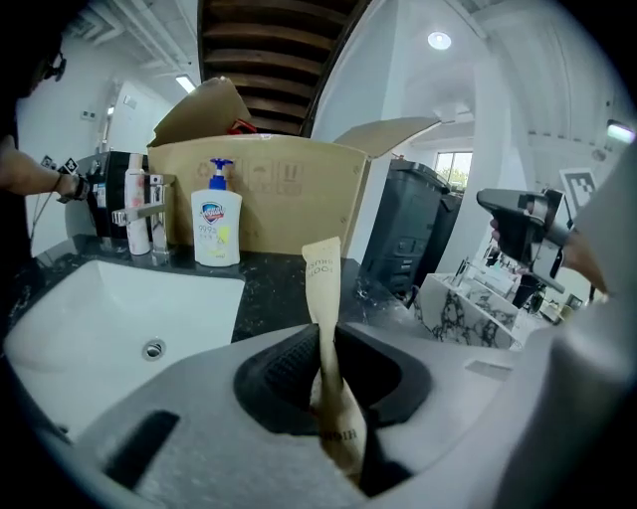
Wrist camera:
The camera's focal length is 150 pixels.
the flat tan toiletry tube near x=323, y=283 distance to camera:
12 cm
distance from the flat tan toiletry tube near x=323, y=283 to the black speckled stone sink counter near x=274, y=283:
16 cm
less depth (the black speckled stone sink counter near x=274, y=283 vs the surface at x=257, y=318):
The surface at x=257, y=318
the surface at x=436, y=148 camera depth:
423 cm
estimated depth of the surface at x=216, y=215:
22 cm
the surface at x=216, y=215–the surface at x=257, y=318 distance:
18 cm
